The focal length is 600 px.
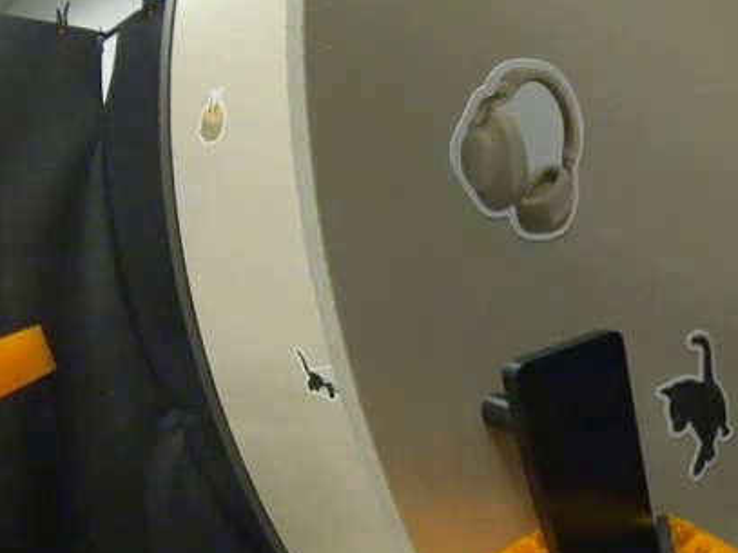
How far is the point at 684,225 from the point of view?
0.160m

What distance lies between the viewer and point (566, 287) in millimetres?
149

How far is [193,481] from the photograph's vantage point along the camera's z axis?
3.177 feet

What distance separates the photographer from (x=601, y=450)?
118 millimetres

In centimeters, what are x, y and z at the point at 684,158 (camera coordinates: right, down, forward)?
(9.9, -4.4, 16.1)

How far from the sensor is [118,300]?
0.939 metres

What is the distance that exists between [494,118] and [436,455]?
0.098 meters

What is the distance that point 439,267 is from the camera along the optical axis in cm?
14.1

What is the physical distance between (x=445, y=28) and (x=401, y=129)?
35 mm

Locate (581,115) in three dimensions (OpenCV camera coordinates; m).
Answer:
(0.058, -0.053, 0.150)

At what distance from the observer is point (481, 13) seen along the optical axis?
0.143 m

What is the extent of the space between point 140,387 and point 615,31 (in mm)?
978

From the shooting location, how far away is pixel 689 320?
0.529 ft

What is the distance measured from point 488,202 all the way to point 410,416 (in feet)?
0.208

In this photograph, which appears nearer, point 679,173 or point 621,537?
point 621,537

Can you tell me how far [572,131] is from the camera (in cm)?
15.0

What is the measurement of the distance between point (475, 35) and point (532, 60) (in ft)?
0.060

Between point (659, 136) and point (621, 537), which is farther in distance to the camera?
point (659, 136)

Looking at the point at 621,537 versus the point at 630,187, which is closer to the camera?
the point at 621,537

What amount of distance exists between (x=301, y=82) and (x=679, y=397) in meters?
0.150

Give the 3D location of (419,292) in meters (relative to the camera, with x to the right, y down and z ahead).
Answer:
(0.012, 0.004, 0.139)
